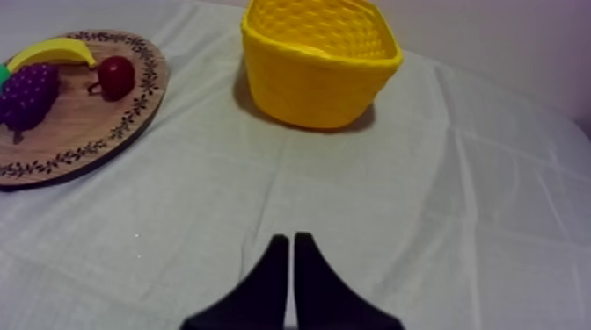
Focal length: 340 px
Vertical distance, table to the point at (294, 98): 0.044 m
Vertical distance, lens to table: 0.257 m
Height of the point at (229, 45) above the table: 0.000 m
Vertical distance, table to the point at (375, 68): 0.100 m
